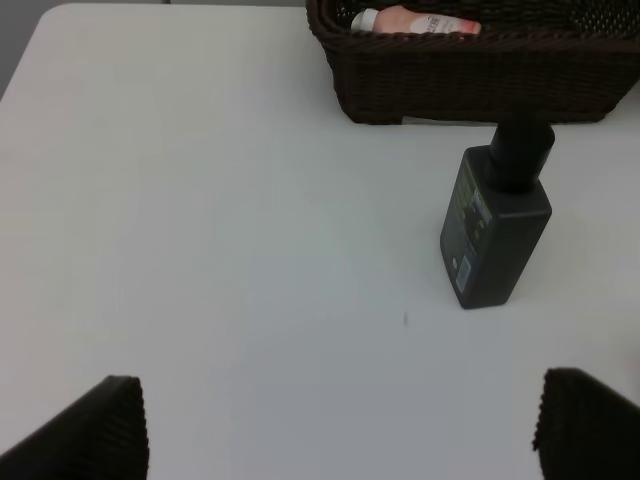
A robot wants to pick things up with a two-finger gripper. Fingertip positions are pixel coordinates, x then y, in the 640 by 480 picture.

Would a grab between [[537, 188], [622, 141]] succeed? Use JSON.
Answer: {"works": false, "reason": "finger_hits_object"}

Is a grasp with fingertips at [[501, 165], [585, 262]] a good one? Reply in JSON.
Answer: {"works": false, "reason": "finger_hits_object"}

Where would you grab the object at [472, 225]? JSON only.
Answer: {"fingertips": [[455, 139], [571, 202]]}

